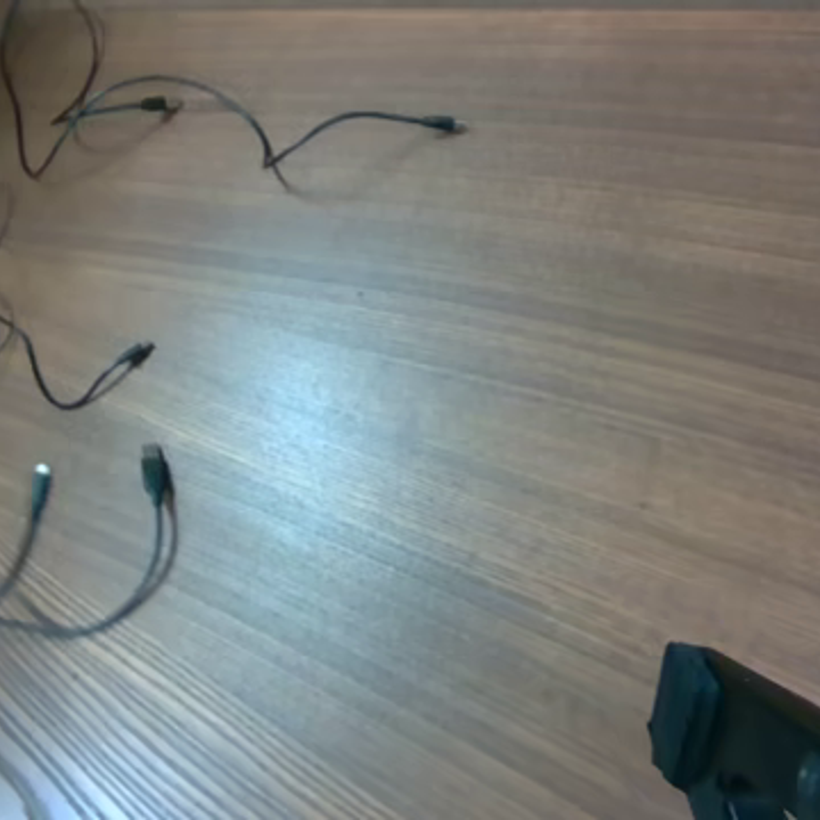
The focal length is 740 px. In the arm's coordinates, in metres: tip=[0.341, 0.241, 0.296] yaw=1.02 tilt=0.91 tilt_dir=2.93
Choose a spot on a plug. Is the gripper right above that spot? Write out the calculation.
Plug: pixel (153, 463)
Where the gripper would land: (567, 718)
Gap right in the image ≈ -0.257 m
Gap up in the image ≈ 0.165 m
Image right, in the arm's axes = (cos(yaw), sin(yaw)) = (cos(1.02), sin(1.02)) = (0.523, 0.852)
Image up, in the arm's axes = (-sin(yaw), cos(yaw)) = (-0.852, 0.523)
Move = gap right × image right + gap up × image up = -0.257 × (0.523, 0.852) + 0.165 × (-0.852, 0.523) = (-0.275, -0.133) m
Goal = tip + move = (0.341, 0.241) + (-0.275, -0.133) = (0.066, 0.108) m
Length of the move = √((-0.275)² + (-0.133)²) = 0.305 m
Lined up (within 0.02 m)? 0.305 ≥ 0.02, so no
